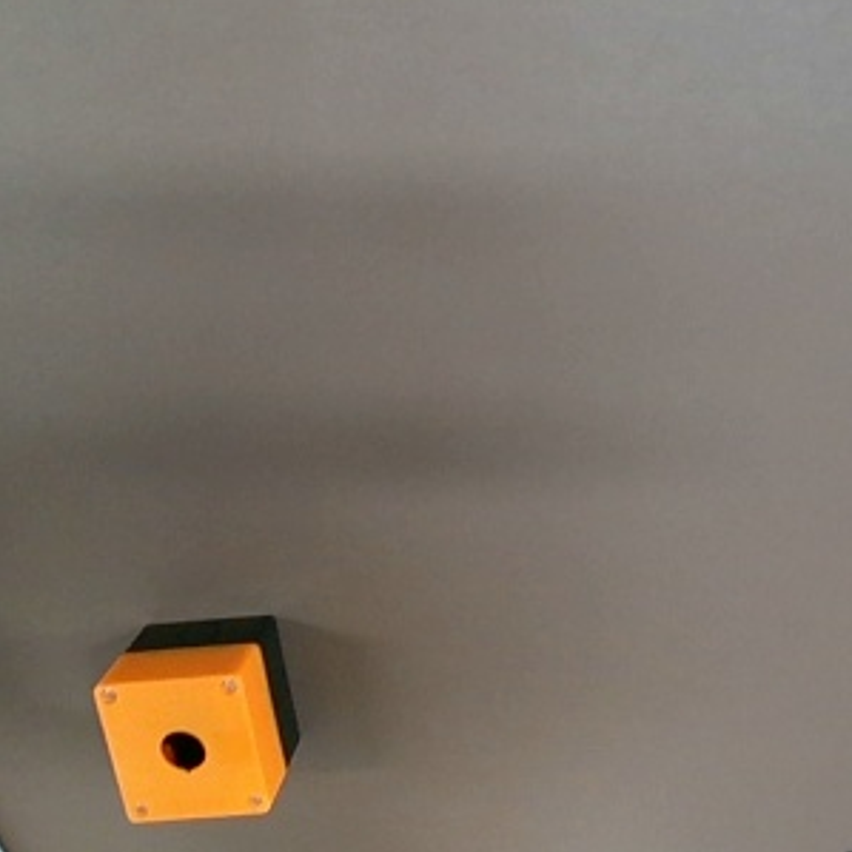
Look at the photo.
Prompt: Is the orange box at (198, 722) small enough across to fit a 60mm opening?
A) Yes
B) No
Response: B) No

